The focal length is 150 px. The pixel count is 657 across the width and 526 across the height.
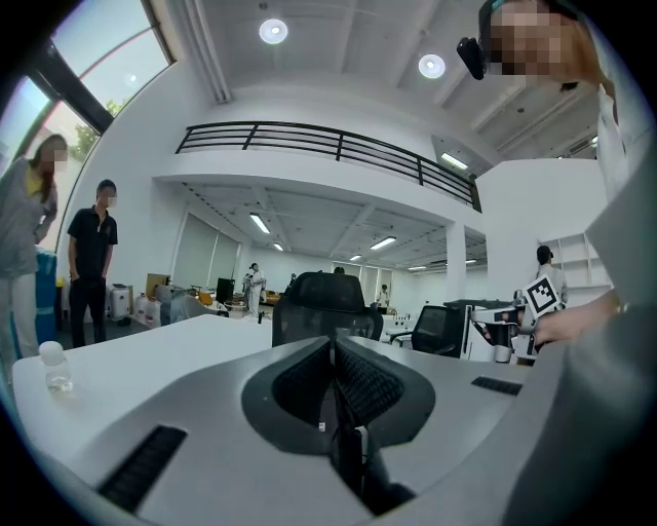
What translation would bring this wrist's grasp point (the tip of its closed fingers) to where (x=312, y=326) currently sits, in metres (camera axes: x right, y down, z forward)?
(-0.085, 0.250, 0.587)

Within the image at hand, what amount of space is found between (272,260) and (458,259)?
5.18 metres

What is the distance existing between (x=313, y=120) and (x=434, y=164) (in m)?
2.46

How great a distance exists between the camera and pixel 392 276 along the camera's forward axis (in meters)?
5.00

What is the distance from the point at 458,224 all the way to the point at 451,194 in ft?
2.87

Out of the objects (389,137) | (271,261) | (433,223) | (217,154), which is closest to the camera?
(217,154)

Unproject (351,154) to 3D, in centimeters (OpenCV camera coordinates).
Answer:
(36.3, -173.2, 219.9)

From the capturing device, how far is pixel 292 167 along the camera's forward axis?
182.2 centimetres

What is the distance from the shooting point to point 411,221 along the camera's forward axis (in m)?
2.94

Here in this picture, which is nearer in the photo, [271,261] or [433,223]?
[433,223]

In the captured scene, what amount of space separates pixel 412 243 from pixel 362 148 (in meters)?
2.85

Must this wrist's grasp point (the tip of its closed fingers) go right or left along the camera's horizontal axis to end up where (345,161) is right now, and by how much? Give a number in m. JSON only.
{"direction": "right", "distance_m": 0.250}

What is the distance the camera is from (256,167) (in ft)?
5.78

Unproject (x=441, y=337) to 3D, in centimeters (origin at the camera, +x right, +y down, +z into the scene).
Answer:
(114.8, 77.1, 128.3)

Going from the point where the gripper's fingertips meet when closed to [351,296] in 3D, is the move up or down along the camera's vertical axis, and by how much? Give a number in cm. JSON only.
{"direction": "down", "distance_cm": 9.9}

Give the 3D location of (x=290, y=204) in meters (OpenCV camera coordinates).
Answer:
(-0.798, -1.167, 3.019)

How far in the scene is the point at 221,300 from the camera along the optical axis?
13.357 feet

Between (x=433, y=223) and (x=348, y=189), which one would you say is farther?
(x=433, y=223)

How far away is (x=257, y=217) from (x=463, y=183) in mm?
4569

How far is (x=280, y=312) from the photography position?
720 mm

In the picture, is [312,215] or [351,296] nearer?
[351,296]

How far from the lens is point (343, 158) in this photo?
2194 mm

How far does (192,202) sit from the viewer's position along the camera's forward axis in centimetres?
267.0

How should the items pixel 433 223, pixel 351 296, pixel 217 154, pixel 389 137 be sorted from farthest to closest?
pixel 433 223
pixel 389 137
pixel 217 154
pixel 351 296

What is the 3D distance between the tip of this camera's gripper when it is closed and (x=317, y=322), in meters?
0.64

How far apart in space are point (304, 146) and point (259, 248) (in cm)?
401.7

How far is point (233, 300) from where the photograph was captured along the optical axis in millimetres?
4259
